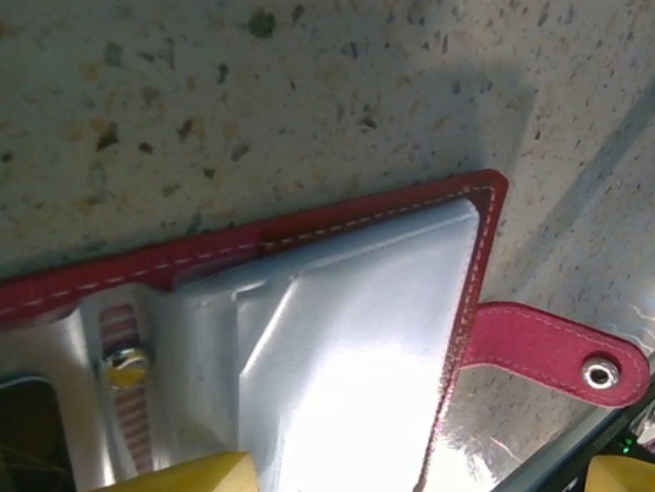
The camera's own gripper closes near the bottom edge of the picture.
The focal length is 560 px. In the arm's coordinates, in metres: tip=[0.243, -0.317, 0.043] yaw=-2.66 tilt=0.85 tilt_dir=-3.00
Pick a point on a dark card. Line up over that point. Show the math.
Dark card: at (9, 445)
Spot straight below the gripper: (334, 408)
Offset right in the picture ≈ -0.042 m
Offset up in the picture ≈ 0.028 m, after correcting for the viewing angle (in raw pixels, the point is below the landing spot)
Picture right, in the arm's axes = (cos(yaw), sin(yaw)) = (cos(-2.66), sin(-2.66)) = (-0.886, -0.463)
Picture up, in the arm's axes = (-sin(yaw), cos(yaw)) = (0.463, -0.886)
Move = offset right · picture right + offset up · picture up = -0.042 · (-0.886, -0.463) + 0.028 · (0.463, -0.886) = (0.050, -0.005) m
Target = tip + move = (0.243, -0.317) + (0.050, -0.005) = (0.293, -0.322) m
Distance to move = √(0.050² + (-0.005)²) = 0.050 m
Lined up before moving (within 0.02 m)? 0.050 ≥ 0.02, so no
